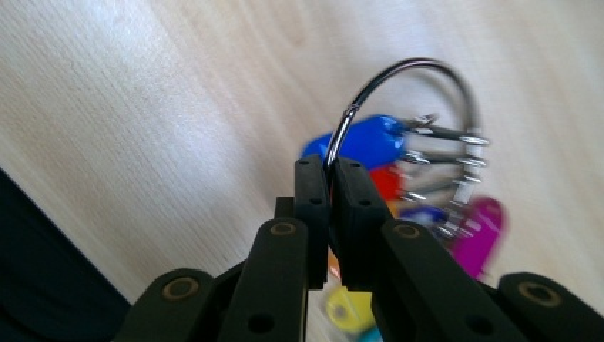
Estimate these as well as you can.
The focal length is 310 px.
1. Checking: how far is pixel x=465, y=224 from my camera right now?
About 0.144 m.
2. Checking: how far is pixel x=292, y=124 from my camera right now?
About 0.135 m.
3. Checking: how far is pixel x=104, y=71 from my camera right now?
About 0.123 m.
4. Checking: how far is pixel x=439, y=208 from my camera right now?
About 0.146 m.
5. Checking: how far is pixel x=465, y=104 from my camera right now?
About 0.138 m.
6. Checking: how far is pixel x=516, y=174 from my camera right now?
About 0.150 m.
